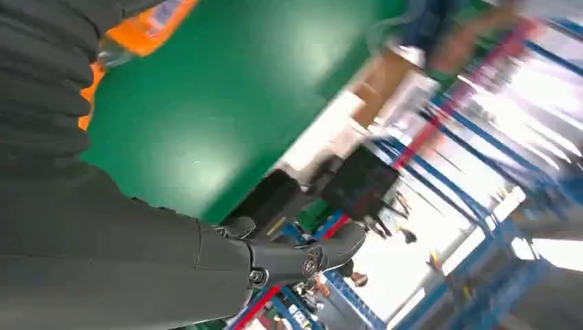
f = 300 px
Measured in 3D, the distance from the surface at (105, 85) to the surface at (139, 191) is 21cm.
Of the two, the surface at (105, 85) and the surface at (139, 191), the farther is the surface at (139, 191).
The distance from the camera to the surface at (444, 29) is 66cm.
